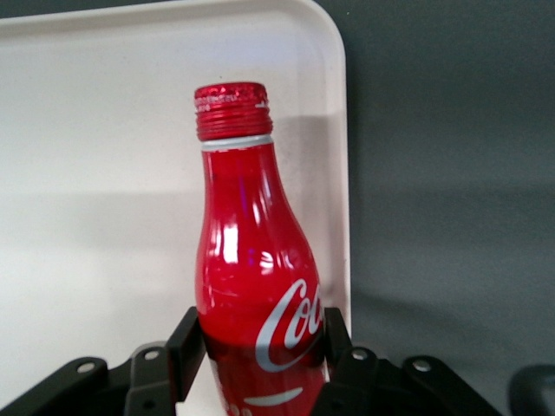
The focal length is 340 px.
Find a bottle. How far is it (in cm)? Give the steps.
Location: (257, 286)
Edges: (197, 257), (308, 244)
Apparent span = √((308 - 197)² + (257 - 244)²) = 112 px
True span ≈ 4.2 cm
Distance = focal length · true span / apparent span = 340 · 4.2 / 112 = 12.8 cm
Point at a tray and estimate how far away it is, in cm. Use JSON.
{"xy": [102, 185], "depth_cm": 20.2}
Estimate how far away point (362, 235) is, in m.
0.188
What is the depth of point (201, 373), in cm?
20.4
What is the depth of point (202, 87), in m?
0.116
